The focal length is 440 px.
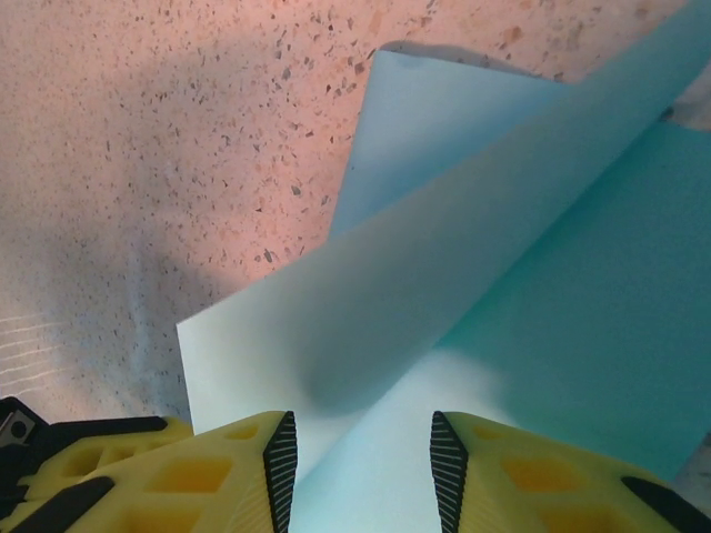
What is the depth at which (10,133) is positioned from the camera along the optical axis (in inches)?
13.33

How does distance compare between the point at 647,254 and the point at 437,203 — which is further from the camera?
the point at 437,203

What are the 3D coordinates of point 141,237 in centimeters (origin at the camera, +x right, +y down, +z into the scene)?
(-10.5, -1.7, 21.2)

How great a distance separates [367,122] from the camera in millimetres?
115

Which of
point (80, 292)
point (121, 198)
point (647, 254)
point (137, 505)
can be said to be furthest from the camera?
point (80, 292)

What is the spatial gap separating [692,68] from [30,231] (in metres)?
0.414

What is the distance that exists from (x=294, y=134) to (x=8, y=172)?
35.7cm

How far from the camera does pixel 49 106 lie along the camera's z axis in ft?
0.895

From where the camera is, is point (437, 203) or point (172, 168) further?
point (172, 168)

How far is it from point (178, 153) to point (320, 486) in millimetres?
140

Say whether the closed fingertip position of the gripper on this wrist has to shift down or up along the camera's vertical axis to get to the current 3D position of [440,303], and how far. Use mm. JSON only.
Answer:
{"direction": "up", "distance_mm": 27}

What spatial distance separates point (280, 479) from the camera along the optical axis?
80mm

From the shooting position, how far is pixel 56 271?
312 mm

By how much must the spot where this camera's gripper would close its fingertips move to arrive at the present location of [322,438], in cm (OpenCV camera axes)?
(-1.2, 1.7, 4.2)

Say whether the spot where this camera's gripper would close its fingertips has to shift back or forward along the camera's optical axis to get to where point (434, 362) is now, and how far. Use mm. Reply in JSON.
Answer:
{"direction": "forward", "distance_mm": 18}

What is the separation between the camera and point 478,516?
0.061m

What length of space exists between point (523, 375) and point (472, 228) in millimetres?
34

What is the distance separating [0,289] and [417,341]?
0.505 meters

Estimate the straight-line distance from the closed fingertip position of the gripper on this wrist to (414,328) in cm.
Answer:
3.1

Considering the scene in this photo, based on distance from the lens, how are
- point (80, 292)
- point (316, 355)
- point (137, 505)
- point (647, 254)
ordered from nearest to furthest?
point (137, 505) < point (647, 254) < point (316, 355) < point (80, 292)

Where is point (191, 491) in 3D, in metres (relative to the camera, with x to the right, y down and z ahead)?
(-0.027, 0.036, 0.071)

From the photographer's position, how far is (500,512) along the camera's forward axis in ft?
0.177

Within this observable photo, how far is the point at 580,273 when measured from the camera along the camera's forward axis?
0.279 ft

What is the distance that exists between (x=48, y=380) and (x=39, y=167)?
0.184 m

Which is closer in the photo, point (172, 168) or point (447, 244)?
point (447, 244)

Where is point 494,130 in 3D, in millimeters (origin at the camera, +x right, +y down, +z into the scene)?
(30, -30, 93)

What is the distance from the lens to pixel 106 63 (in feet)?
0.693
